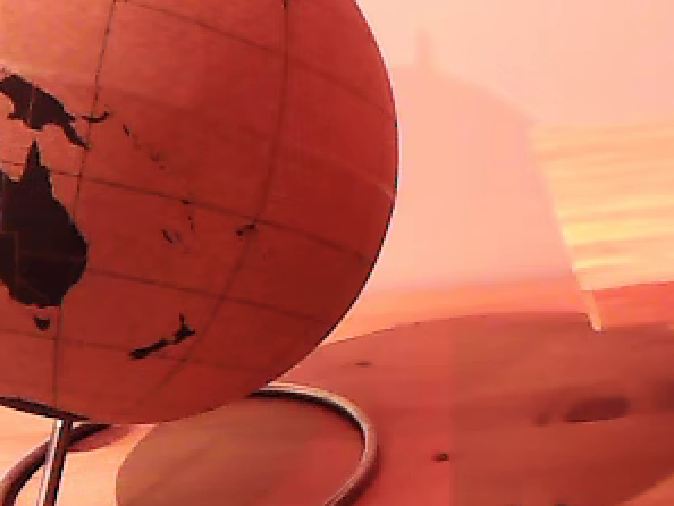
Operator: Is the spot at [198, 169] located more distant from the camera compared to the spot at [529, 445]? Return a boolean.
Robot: false
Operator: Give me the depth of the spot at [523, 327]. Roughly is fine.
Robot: 68 cm, roughly.
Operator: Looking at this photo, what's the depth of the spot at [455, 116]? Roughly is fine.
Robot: Roughly 74 cm.
